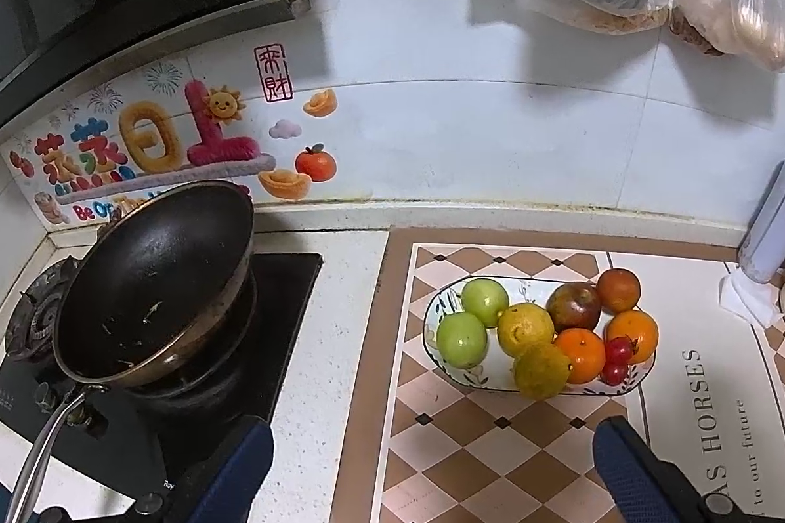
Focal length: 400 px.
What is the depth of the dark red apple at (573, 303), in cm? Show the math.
True size ≈ 5.2 cm
Edge pixels: (572, 282), (575, 328)
Apparent size = √((575 − 572)² + (328 − 282)²) = 46 px
Depth = focal length × true size ÷ apparent size = 400 × 5.2 ÷ 46 = 45.2 cm
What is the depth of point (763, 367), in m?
0.412
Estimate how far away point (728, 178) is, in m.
0.468
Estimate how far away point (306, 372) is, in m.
0.457
